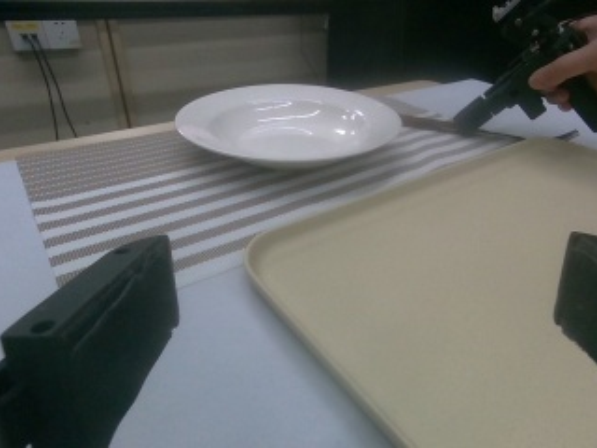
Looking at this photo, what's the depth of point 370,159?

Approx. 39.1 centimeters.

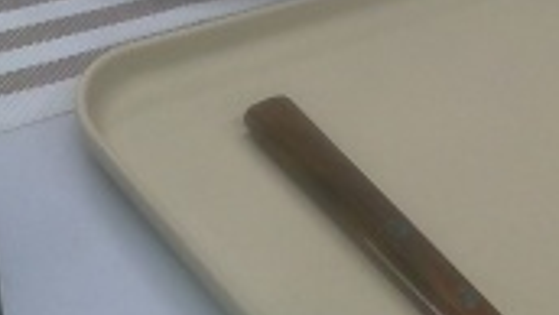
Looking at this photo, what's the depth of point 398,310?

Approx. 19.2 centimeters.

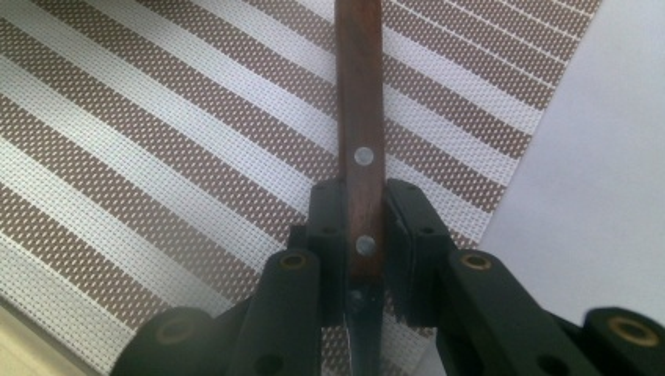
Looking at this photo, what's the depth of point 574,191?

Approx. 11.5 centimeters.

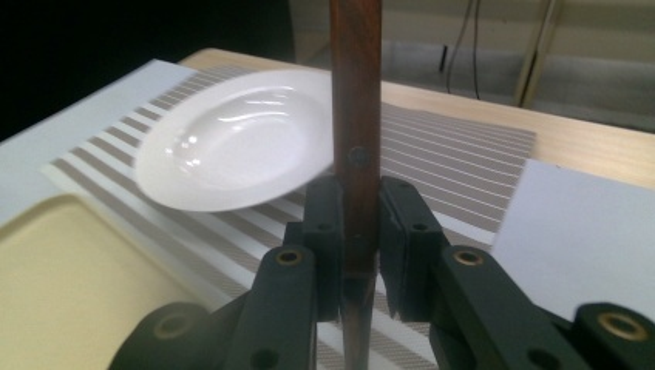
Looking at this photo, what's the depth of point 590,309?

Approx. 5.6 centimeters.

